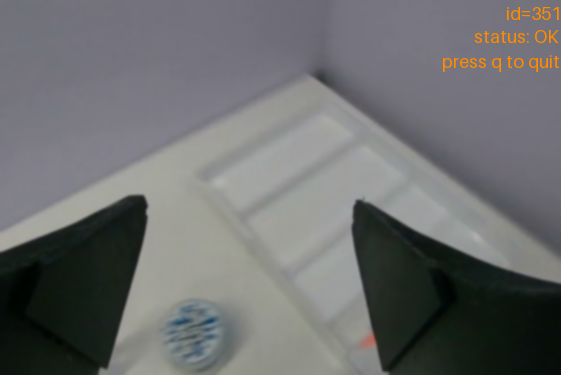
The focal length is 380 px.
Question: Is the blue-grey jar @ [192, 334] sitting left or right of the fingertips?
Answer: Left.

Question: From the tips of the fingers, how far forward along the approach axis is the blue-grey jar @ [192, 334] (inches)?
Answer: Around 0.9 in.

